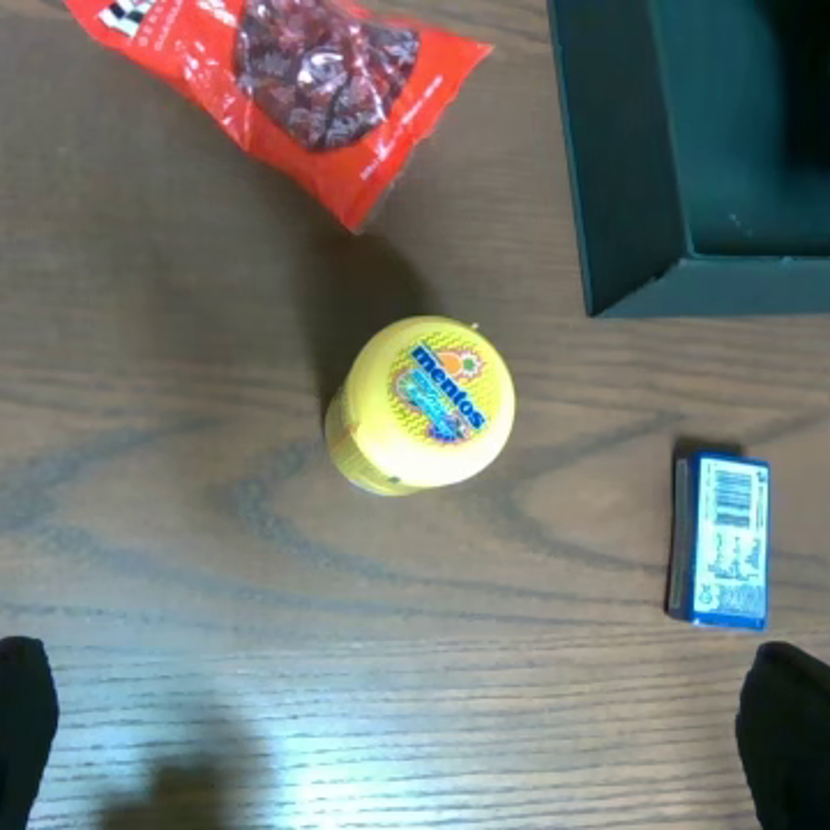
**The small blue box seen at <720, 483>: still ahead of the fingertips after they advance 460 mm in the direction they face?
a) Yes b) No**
b)

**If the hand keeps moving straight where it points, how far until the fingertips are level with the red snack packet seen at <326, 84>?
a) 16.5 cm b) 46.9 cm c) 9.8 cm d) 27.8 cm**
d)

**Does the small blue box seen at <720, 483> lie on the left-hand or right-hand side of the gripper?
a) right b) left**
a)

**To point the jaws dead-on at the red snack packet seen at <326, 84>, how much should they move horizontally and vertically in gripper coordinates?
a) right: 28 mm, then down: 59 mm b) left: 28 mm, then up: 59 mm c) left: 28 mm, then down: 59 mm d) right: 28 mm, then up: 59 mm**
b)

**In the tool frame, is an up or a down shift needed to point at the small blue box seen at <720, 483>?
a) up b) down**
b)

